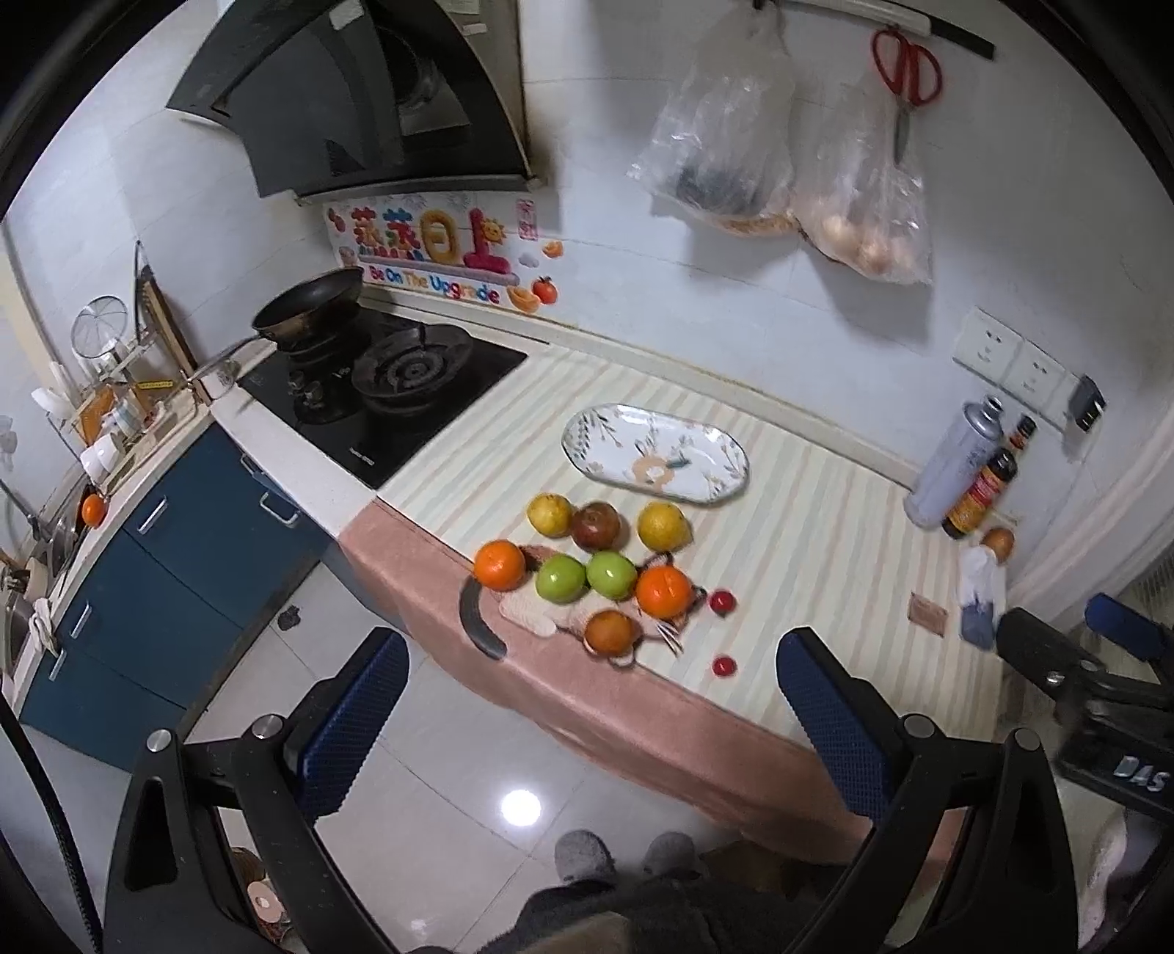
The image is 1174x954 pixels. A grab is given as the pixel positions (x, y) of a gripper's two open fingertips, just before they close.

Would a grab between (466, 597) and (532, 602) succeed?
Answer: No

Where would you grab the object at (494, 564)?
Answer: [[469, 581], [532, 558]]

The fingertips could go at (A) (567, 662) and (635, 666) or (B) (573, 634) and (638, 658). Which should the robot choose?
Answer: B

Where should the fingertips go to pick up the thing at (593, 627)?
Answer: [[575, 636], [641, 640]]

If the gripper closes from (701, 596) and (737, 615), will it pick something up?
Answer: Yes

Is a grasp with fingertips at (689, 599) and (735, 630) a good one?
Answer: No

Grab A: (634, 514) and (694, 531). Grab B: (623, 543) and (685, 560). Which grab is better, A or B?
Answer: A

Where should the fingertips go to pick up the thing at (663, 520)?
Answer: [[634, 520], [690, 540]]

